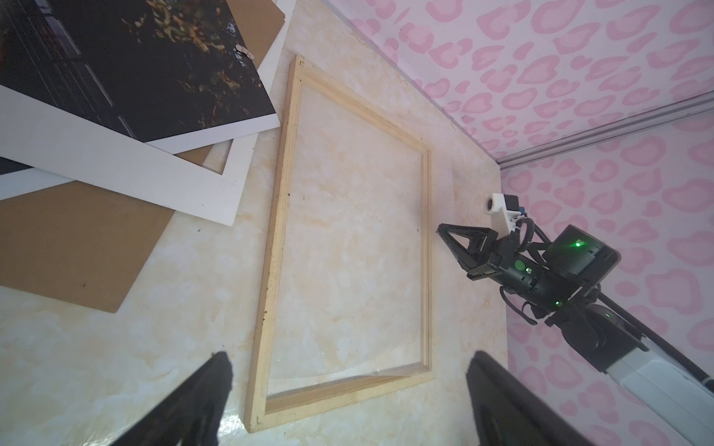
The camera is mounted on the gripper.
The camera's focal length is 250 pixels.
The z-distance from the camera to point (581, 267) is 34.4 centimetres.
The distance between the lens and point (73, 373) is 19.9 centimetres.
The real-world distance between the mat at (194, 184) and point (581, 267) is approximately 50.1 centimetres.
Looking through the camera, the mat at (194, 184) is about 26.3 centimetres away.
